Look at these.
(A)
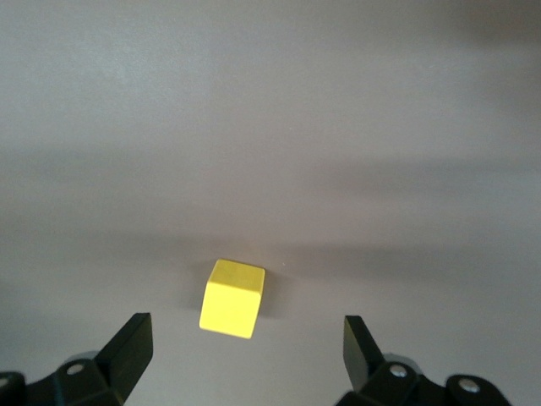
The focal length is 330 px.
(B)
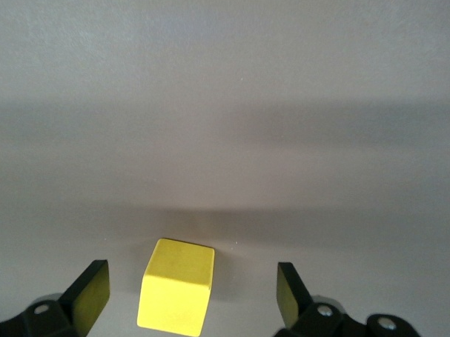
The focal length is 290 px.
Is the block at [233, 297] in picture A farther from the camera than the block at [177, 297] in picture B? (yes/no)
yes
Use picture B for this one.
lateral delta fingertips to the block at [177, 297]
left 1.6cm
